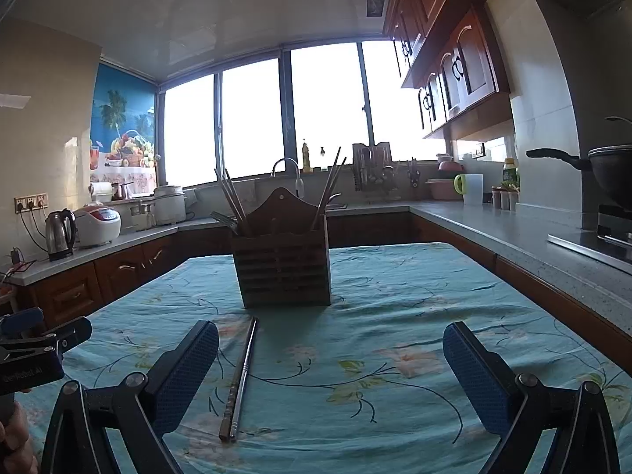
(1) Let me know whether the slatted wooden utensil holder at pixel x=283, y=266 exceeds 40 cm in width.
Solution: no
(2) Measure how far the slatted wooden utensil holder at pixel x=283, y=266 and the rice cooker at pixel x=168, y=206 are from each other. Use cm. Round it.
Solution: ~183 cm
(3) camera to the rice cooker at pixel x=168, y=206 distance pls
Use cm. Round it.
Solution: ~179 cm
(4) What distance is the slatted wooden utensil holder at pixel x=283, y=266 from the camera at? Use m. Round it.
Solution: ~0.40 m
